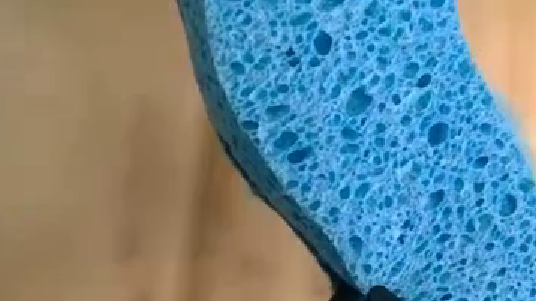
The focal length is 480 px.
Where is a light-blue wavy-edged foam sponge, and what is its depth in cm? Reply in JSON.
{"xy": [361, 122], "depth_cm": 10.0}
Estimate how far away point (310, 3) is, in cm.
9.3
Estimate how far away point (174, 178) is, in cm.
14.5
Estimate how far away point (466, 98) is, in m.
0.110
